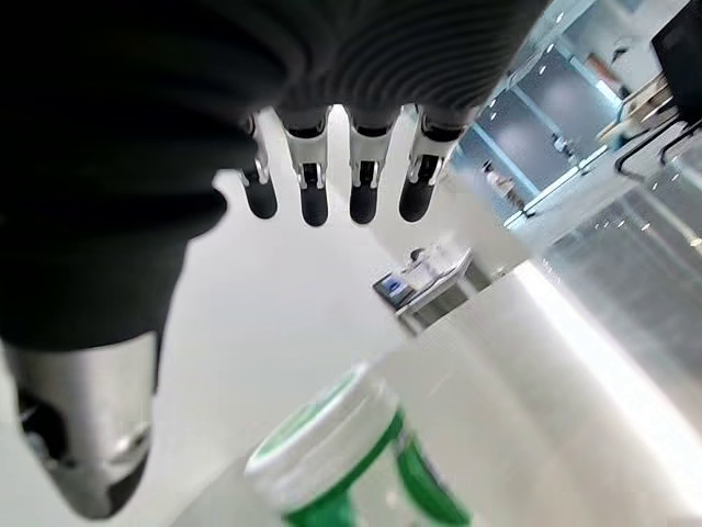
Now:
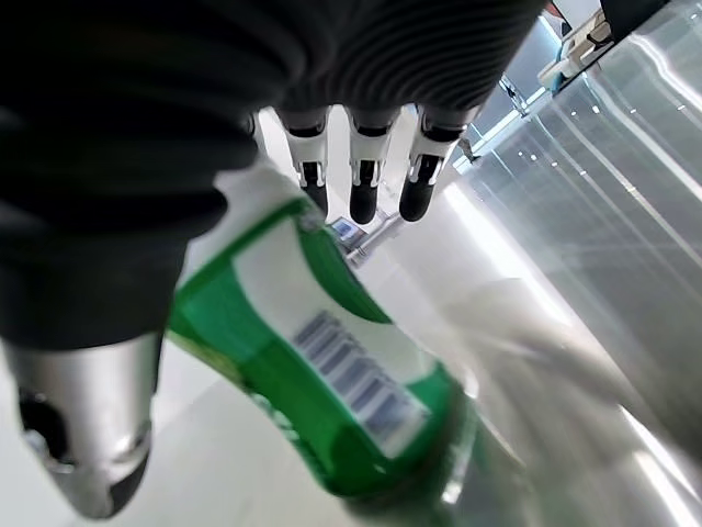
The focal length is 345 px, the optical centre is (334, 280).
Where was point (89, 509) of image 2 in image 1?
on the gripper
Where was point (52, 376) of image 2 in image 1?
on the gripper
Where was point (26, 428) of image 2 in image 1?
on the gripper
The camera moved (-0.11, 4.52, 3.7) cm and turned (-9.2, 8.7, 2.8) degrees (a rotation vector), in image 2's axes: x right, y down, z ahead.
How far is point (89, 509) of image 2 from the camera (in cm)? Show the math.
Match in image 1: it moves with the camera, so can't triangulate
Depth by eye ≈ 6.6 cm
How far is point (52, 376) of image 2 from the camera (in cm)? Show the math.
Match in image 1: it moves with the camera, so can't triangulate
Depth by eye ≈ 5.3 cm
